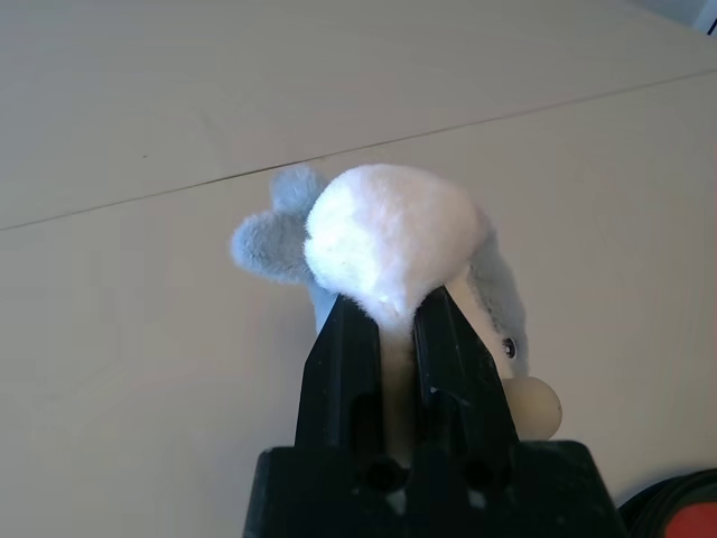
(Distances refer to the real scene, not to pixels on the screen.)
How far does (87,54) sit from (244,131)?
24.9cm

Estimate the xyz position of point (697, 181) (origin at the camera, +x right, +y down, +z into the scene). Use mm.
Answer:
(299, -79, 388)

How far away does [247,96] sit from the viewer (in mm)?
451

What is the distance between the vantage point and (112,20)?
1.862 feet

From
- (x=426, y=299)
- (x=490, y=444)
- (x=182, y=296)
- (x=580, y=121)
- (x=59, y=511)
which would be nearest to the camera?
(x=490, y=444)

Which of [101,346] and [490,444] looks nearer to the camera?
[490,444]

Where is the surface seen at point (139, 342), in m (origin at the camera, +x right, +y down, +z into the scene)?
(-0.125, 0.041, 0.253)

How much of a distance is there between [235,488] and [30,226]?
0.244 meters

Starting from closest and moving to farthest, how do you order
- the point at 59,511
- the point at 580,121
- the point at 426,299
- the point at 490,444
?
1. the point at 490,444
2. the point at 426,299
3. the point at 59,511
4. the point at 580,121

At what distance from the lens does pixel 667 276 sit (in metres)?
0.308

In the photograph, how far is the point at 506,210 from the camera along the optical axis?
349 millimetres

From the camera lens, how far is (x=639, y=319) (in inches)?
11.05

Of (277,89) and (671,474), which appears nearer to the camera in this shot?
(671,474)

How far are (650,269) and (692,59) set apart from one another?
0.436 meters

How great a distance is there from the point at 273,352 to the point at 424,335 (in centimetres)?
17.4

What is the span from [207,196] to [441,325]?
288 mm

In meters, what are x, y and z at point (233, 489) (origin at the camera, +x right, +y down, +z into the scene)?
(-0.057, 0.101, 0.204)

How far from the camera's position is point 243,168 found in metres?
0.369

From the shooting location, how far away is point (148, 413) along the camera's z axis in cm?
22.6

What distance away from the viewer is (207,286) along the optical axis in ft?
0.929

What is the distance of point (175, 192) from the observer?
0.345m

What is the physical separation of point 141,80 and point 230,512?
1.451ft

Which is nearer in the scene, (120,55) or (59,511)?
(59,511)
